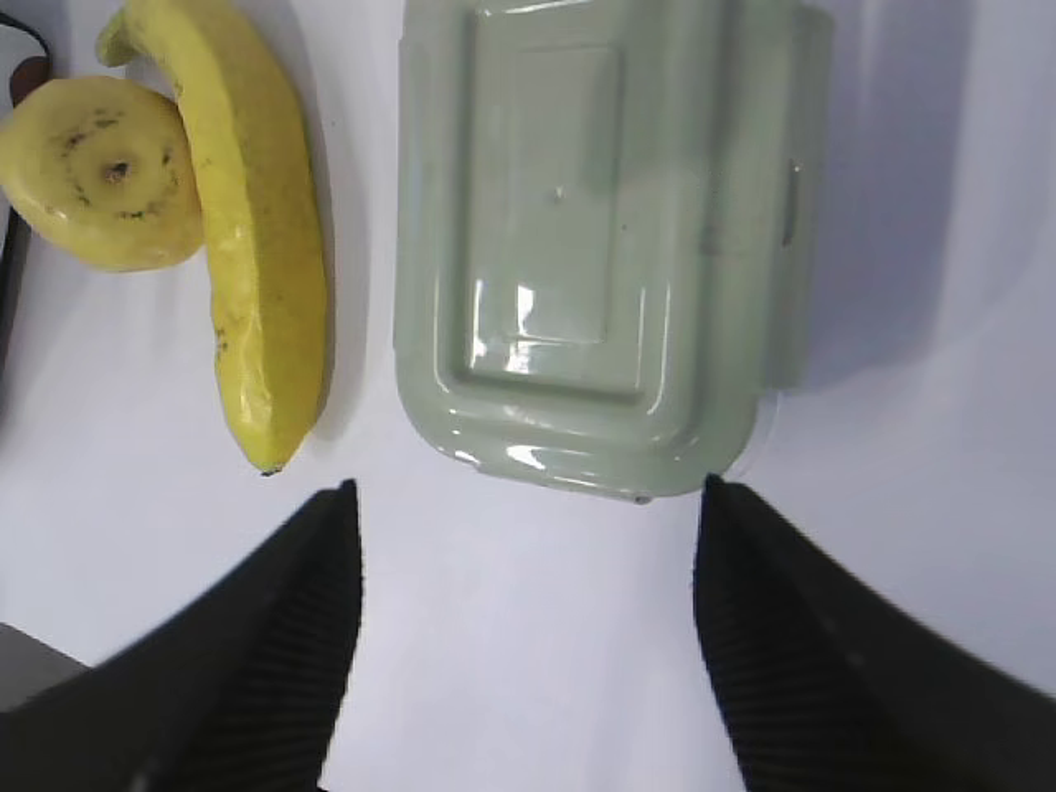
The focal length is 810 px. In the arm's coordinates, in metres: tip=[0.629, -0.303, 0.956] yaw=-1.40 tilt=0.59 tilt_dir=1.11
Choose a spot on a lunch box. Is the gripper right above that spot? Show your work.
Lunch box: at (601, 249)
Going straight down, the gripper lands at: (668, 450)
Offset right in the image ≈ -0.017 m
Offset up in the image ≈ 0.045 m
Image right, in the arm's axes = (cos(yaw), sin(yaw)) = (cos(-1.40), sin(-1.40)) = (0.170, -0.985)
Image up, in the arm's axes = (-sin(yaw), cos(yaw)) = (0.985, 0.170)
Move = offset right × image right + offset up × image up = -0.017 × (0.170, -0.985) + 0.045 × (0.985, 0.170) = (0.041, 0.024) m
Target = tip + move = (0.629, -0.303) + (0.041, 0.024) = (0.670, -0.279) m
Length of the move = √(0.041² + 0.024²) = 0.048 m
Lined up (within 0.02 m)? 0.048 ≥ 0.02, so no
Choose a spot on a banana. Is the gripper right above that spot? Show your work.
Banana: at (249, 249)
Going straight down, the gripper lands at: (668, 450)
Offset right in the image ≈ -0.154 m
Offset up in the image ≈ 0.050 m
Image right, in the arm's axes = (cos(yaw), sin(yaw)) = (cos(-1.40), sin(-1.40)) = (0.170, -0.985)
Image up, in the arm's axes = (-sin(yaw), cos(yaw)) = (0.985, 0.170)
Move = offset right × image right + offset up × image up = -0.154 × (0.170, -0.985) + 0.050 × (0.985, 0.170) = (0.023, 0.160) m
Target = tip + move = (0.629, -0.303) + (0.023, 0.160) = (0.652, -0.143) m
Length of the move = √(0.023² + 0.160²) = 0.162 m
Lined up (within 0.02 m)? 0.162 ≥ 0.02, so no
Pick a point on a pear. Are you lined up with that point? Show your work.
Pear: at (101, 174)
Going straight down, the gripper lands at: (668, 450)
Offset right in the image ≈ -0.201 m
Offset up in the image ≈ 0.074 m
Image right, in the arm's axes = (cos(yaw), sin(yaw)) = (cos(-1.40), sin(-1.40)) = (0.170, -0.985)
Image up, in the arm's axes = (-sin(yaw), cos(yaw)) = (0.985, 0.170)
Move = offset right × image right + offset up × image up = -0.201 × (0.170, -0.985) + 0.074 × (0.985, 0.170) = (0.039, 0.211) m
Target = tip + move = (0.629, -0.303) + (0.039, 0.211) = (0.668, -0.092) m
Length of the move = √(0.039² + 0.211²) = 0.215 m
Lined up (within 0.02 m)? 0.215 ≥ 0.02, so no
